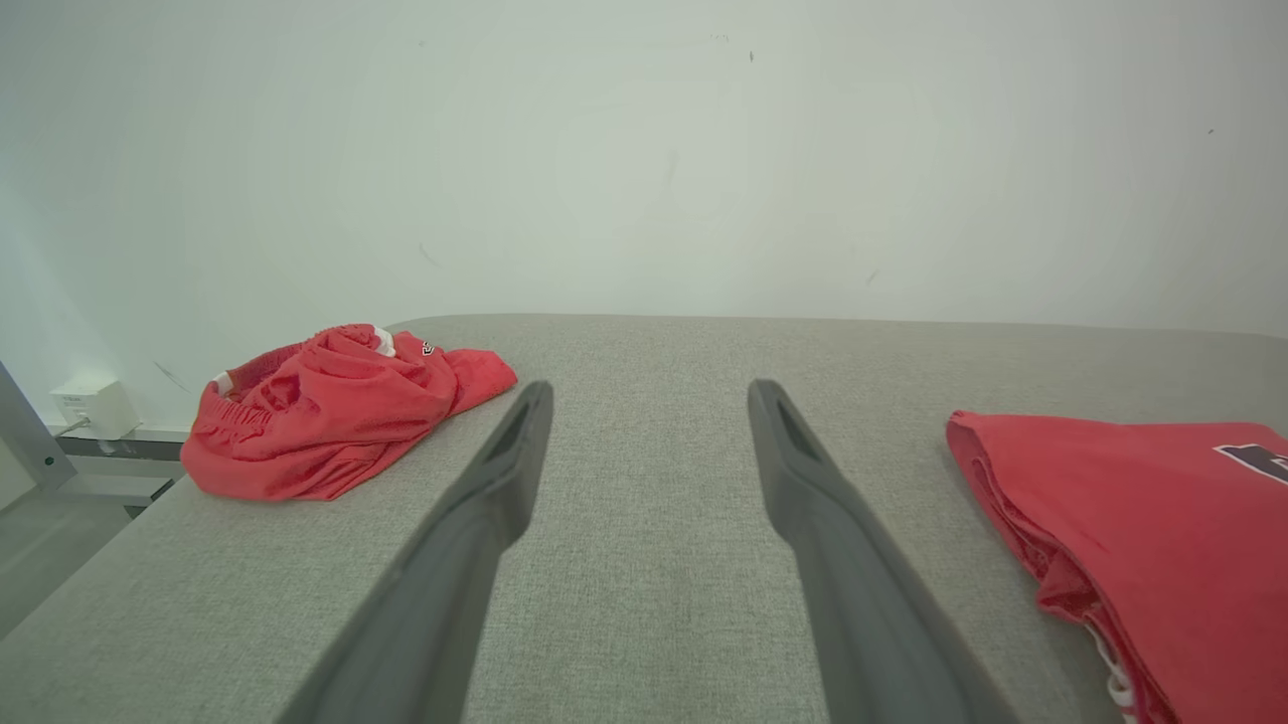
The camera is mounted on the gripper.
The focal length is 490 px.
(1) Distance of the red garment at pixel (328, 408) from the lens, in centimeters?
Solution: 26.7 centimeters.
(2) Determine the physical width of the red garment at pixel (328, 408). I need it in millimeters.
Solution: 89 millimeters.
